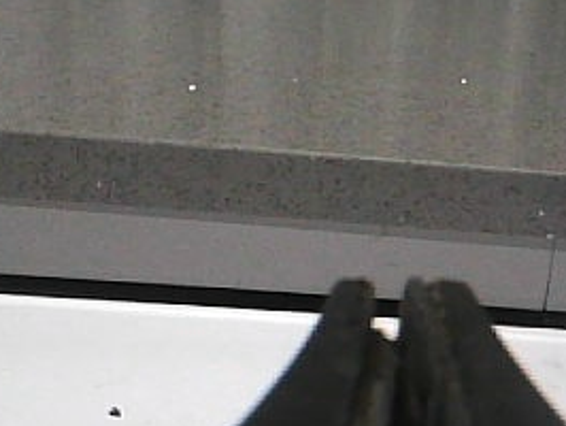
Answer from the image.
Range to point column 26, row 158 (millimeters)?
approx. 590 millimeters

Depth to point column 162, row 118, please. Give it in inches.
approx. 24.4 inches

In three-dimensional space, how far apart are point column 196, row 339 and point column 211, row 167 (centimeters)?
approx. 9.2 centimeters

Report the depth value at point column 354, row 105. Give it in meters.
approx. 0.666 meters

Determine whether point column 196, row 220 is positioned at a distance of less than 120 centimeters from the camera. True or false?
true

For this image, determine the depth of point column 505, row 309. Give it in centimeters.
approx. 61.1 centimeters

